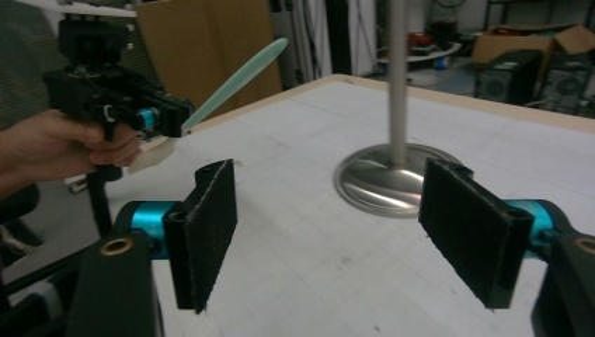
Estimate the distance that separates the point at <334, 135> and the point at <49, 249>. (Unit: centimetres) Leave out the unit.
154.4
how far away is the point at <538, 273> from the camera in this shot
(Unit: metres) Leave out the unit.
0.221
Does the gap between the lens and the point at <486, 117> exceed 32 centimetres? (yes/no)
yes
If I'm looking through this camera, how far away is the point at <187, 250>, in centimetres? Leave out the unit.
6.6
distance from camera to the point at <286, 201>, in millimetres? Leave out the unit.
344
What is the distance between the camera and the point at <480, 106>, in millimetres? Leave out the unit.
474
